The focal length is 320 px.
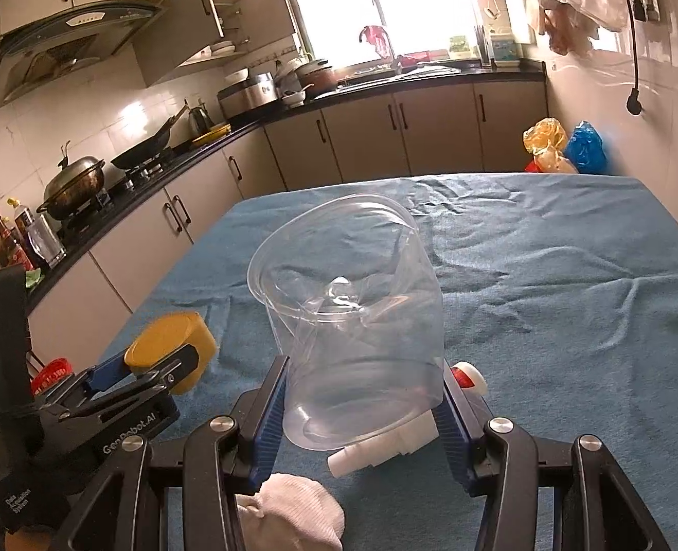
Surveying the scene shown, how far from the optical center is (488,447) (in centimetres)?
6.6

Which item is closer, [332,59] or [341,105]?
[341,105]

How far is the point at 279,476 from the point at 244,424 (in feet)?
0.298

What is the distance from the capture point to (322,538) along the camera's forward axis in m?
0.102

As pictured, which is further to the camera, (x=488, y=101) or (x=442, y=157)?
(x=442, y=157)

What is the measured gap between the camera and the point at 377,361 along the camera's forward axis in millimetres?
107

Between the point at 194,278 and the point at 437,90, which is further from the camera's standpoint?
the point at 437,90

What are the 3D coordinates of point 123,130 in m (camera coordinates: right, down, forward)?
(-1.163, -0.769, 1.264)

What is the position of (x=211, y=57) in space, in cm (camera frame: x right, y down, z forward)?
(-80.9, -133.6, 148.6)

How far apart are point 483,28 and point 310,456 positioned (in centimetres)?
194.6

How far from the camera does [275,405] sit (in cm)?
9.1

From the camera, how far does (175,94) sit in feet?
5.043

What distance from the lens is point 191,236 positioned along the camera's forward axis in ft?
3.834

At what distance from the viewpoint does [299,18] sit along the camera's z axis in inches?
61.72

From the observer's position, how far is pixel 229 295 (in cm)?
33.7

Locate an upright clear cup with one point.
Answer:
(351,317)

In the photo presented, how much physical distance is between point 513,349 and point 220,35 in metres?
1.587

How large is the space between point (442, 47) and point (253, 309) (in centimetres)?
189.0
